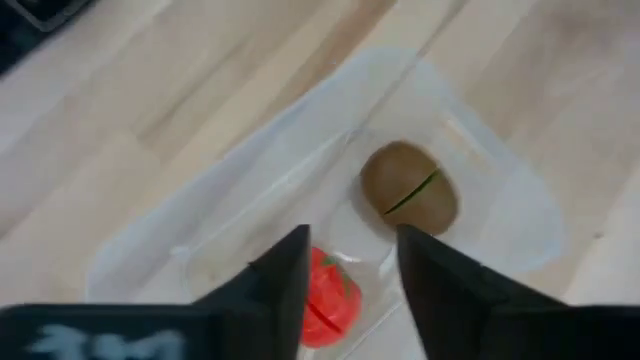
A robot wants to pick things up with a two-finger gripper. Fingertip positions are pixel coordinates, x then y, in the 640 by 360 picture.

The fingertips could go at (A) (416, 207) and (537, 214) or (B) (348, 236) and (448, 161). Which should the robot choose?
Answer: B

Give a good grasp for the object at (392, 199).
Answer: [[337, 185], [462, 195]]

